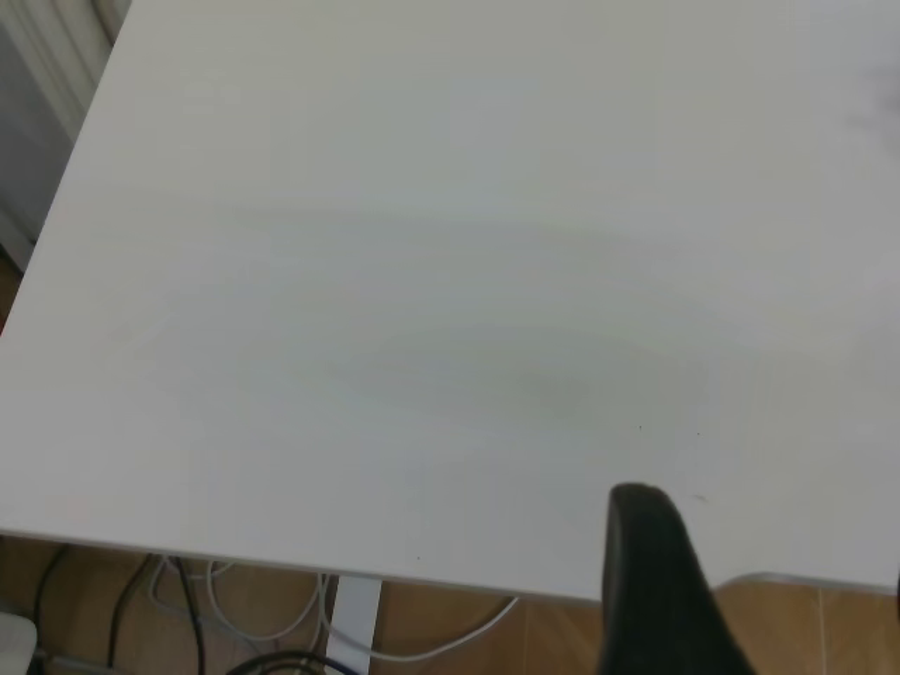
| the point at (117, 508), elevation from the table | 0 cm |
